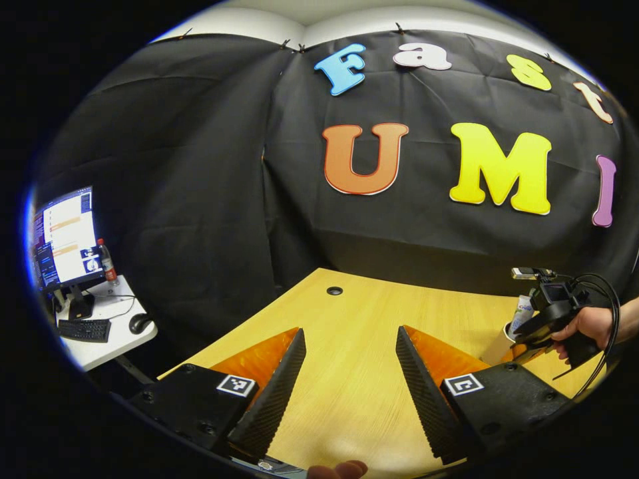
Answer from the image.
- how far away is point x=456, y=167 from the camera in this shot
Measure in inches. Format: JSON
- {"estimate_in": 20.0}
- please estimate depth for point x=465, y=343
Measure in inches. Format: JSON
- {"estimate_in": 13.4}
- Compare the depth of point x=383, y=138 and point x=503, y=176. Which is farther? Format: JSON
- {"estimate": "point x=383, y=138"}
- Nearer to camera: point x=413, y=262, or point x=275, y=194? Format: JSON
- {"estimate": "point x=413, y=262"}
